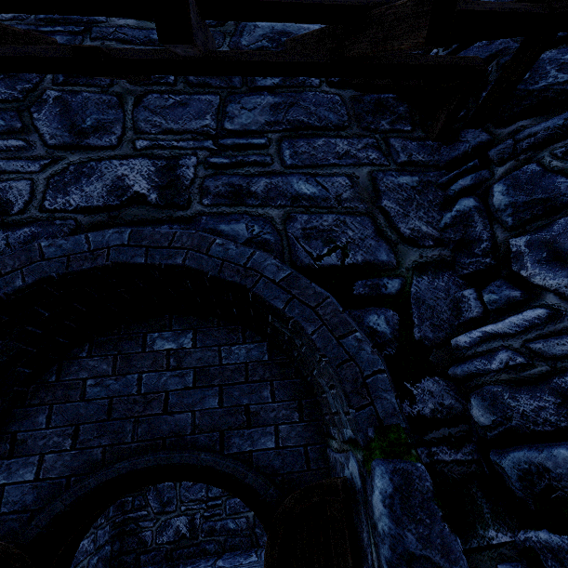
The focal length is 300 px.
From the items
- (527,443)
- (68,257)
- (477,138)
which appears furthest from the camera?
(477,138)

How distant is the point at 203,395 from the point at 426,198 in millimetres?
2603

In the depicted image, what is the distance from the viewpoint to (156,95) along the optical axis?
2794 millimetres

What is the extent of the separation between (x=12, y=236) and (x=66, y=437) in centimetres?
166

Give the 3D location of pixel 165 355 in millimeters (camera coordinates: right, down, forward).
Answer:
(-1111, 675, 2816)

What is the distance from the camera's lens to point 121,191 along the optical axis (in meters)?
2.32

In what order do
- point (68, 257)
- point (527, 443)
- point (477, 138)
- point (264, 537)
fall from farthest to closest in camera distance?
1. point (264, 537)
2. point (477, 138)
3. point (68, 257)
4. point (527, 443)

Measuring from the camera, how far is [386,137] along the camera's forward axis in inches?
109

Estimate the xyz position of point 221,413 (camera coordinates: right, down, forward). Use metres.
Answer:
(-0.55, 1.15, 2.64)

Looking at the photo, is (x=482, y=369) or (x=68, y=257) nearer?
(x=482, y=369)

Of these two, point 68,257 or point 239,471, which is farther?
point 239,471

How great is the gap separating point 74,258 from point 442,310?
2521 millimetres

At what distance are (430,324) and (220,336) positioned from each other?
6.14 feet

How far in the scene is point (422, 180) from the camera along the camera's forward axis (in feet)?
8.47

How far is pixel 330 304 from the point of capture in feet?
6.43

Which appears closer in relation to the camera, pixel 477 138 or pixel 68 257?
pixel 68 257

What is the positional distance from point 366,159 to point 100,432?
3.29 metres

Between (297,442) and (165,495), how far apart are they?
306 inches

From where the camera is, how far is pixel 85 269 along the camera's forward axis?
1.97 meters

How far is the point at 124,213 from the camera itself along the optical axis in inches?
88.4

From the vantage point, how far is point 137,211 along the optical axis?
88.9 inches

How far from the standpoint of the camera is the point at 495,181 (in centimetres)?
230

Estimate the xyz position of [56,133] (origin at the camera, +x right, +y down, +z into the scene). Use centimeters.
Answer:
(-190, -126, 252)
